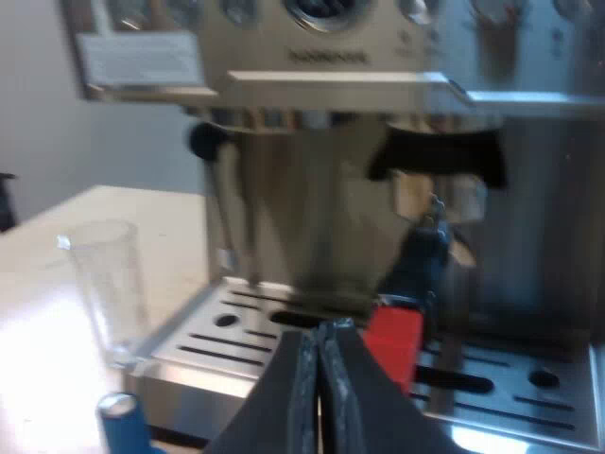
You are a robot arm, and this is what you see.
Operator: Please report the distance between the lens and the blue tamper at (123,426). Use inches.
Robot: approx. 13.0 inches
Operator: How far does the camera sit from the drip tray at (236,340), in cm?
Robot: approx. 40.9 centimeters
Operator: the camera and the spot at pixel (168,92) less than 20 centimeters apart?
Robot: no
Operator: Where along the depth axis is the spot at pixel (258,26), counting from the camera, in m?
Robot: approx. 0.278 meters
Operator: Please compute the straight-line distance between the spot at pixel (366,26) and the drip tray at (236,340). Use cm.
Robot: approx. 23.7 centimeters
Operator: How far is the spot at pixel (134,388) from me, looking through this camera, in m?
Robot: approx. 0.391 meters
